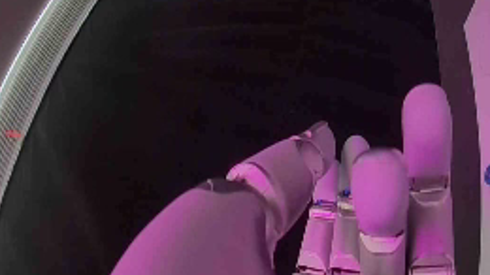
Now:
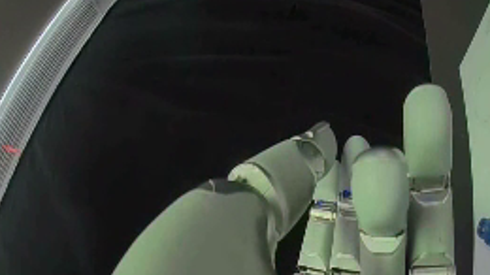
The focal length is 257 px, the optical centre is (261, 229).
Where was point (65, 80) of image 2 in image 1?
[64, 61]
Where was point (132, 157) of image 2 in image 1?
[136, 130]
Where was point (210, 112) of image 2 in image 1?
[213, 80]
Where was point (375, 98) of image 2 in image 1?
[380, 62]
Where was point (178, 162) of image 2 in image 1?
[182, 132]
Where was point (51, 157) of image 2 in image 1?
[54, 138]
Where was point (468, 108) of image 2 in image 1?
[473, 64]
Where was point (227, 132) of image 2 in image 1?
[231, 100]
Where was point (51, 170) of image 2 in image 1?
[55, 151]
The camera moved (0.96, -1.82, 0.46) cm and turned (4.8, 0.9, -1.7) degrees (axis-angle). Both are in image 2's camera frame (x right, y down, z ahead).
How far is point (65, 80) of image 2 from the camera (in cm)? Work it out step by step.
In image 1: (64, 61)
Lens distortion: too large to triangulate
Depth ≈ 121.2 cm
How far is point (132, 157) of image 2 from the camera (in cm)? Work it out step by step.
In image 1: (136, 130)
Lens distortion: too large to triangulate
Depth ≈ 85.5 cm
